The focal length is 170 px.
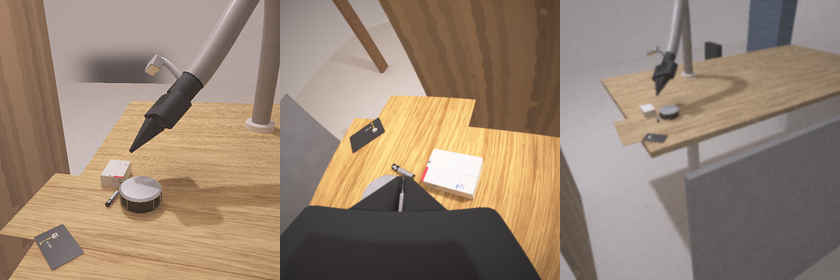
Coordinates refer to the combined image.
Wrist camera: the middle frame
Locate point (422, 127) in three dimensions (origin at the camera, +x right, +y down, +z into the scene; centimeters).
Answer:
(0.4, -2.3, 31.4)

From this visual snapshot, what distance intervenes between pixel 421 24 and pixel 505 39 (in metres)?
0.270

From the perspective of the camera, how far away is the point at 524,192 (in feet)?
0.631

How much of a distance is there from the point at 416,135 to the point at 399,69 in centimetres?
206.2

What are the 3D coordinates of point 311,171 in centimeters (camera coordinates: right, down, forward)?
(-44.2, 13.2, 59.0)

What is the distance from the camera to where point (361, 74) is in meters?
2.502

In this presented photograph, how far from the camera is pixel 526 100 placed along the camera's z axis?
22.53 inches

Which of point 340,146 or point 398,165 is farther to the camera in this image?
point 340,146

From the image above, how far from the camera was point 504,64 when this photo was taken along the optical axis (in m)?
0.490

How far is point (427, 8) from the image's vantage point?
40.5 cm

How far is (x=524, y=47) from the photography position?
40.0cm

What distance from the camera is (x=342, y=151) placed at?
0.361 meters

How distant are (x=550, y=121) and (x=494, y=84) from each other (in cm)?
32.4

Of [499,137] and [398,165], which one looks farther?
[398,165]

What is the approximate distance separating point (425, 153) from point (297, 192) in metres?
0.585

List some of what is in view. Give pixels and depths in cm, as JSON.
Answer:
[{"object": "box", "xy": [453, 173], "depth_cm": 21.5}, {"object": "battery", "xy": [402, 171], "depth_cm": 26.5}, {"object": "card", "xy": [367, 134], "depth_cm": 35.6}]

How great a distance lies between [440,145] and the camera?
27.9cm
